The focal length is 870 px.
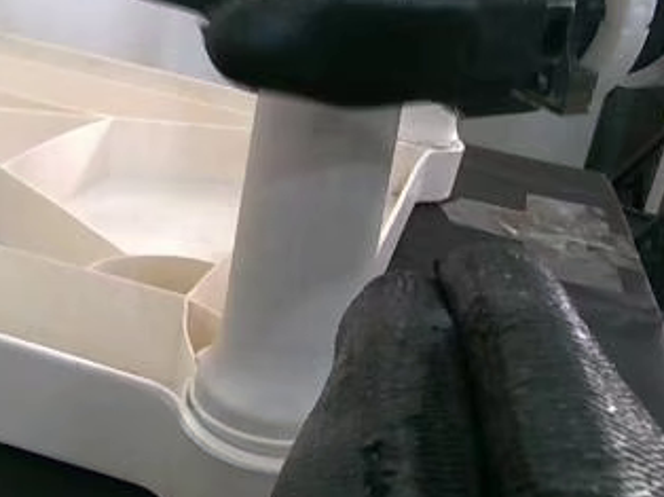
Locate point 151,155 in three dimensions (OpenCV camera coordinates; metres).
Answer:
(-0.092, -0.048, 0.448)

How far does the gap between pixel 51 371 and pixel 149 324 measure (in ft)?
0.099

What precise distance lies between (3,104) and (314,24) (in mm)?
316

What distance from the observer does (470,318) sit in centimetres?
7.7

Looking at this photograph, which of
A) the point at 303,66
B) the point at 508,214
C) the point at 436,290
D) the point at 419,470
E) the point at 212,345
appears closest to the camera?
the point at 419,470

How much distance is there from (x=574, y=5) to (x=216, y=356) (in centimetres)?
13.0

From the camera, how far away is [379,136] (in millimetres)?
211

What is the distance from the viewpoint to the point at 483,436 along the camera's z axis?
0.066m

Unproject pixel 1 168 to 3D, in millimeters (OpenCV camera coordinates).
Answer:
(-115, -28, 309)

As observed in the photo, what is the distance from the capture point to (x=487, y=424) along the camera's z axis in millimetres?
66

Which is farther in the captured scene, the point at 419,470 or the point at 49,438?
the point at 49,438

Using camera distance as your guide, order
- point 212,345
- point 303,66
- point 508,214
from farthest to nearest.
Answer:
point 508,214
point 212,345
point 303,66

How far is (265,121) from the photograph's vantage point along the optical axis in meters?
0.215

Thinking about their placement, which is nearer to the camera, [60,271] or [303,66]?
[303,66]

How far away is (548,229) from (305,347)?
12.27 inches

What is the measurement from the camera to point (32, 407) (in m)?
0.256

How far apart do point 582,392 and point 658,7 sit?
19.8cm

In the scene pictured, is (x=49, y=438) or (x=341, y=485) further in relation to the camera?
(x=49, y=438)

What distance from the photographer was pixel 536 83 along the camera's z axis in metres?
0.201

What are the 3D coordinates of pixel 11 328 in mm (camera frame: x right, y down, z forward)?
(-92, 23, 257)

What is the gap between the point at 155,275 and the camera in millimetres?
269

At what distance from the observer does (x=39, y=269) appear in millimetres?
255

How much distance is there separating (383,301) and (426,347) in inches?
0.46
